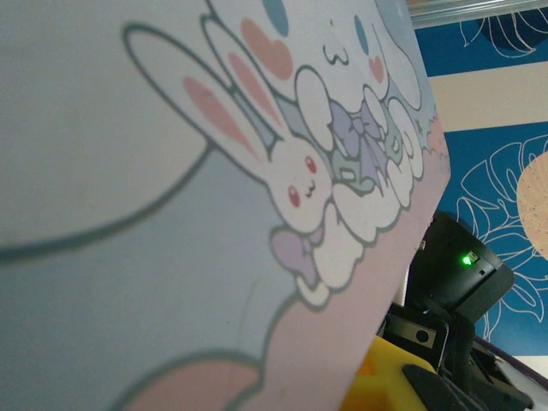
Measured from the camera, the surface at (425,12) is 25.1 inches away.
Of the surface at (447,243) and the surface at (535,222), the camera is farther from the surface at (535,222).
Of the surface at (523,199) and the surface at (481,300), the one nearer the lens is the surface at (481,300).
